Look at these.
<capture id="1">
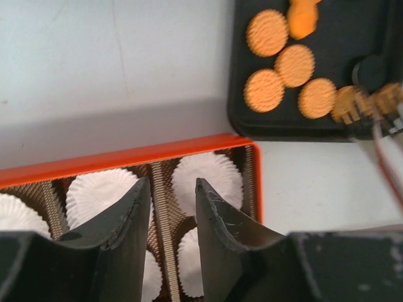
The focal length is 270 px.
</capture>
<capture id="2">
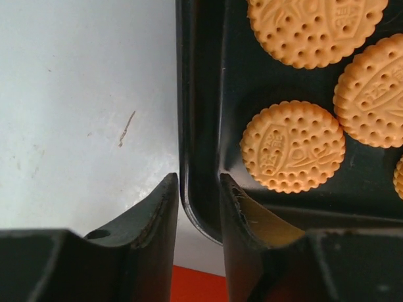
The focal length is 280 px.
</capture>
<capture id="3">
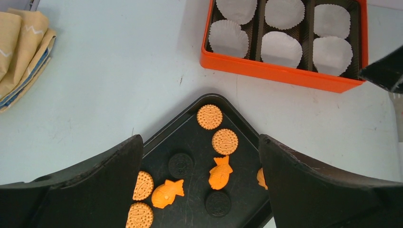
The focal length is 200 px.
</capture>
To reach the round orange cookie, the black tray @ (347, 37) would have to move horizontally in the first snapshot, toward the left.
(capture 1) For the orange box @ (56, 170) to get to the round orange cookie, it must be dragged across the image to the right.
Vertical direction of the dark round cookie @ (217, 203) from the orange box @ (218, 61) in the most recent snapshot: down
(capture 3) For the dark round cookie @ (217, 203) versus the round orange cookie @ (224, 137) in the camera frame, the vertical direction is down.
